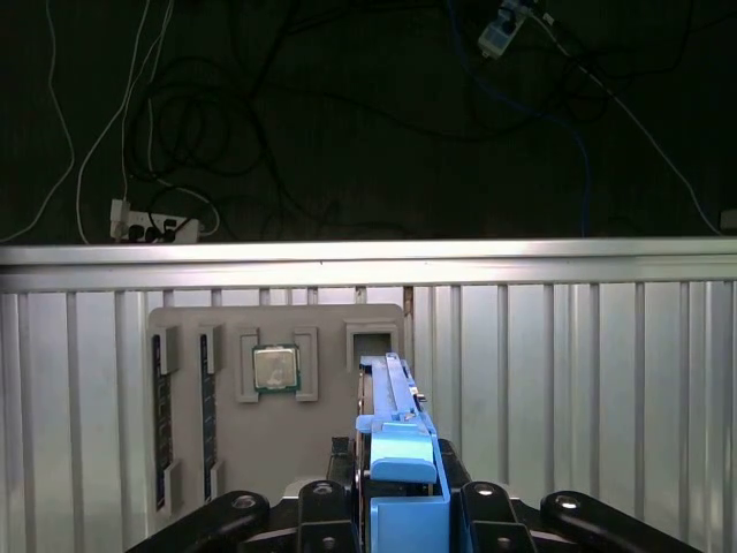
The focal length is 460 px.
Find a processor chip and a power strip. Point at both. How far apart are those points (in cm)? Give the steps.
Processor chip: pixel (278, 368), depth ≈ 35.9 cm
Power strip: pixel (157, 225), depth ≈ 119.8 cm
Gap in the image plane ≈ 53.4 cm
Depth gap = 119.8 − 35.9 = 83.9 cm
Straight-line distance = √(gap in the image plane² + depth gap²) = √(53.4² + 83.9²) = 99.5 cm
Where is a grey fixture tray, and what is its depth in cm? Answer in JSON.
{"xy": [232, 438], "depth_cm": 37.0}
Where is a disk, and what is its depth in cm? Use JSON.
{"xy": [399, 455], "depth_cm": 11.7}
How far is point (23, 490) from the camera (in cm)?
37.6
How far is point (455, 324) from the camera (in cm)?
38.5
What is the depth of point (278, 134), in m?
1.206
